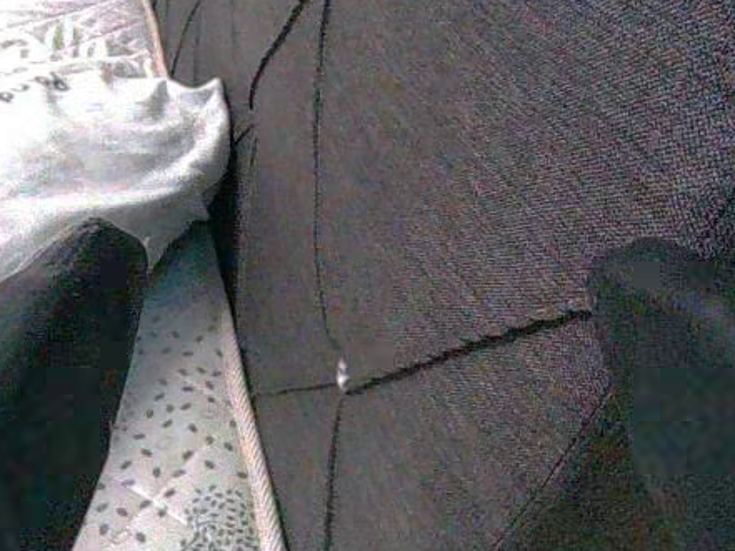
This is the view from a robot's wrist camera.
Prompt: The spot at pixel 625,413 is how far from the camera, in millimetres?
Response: Approximately 97mm

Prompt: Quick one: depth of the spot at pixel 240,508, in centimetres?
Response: Approximately 45.6cm

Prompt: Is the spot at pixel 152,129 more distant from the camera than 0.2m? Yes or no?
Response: Yes

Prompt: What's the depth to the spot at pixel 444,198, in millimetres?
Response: Approximately 247mm

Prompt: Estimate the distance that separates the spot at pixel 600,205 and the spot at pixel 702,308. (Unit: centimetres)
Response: Approximately 9.7cm

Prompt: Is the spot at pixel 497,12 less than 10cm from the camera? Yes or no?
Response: No

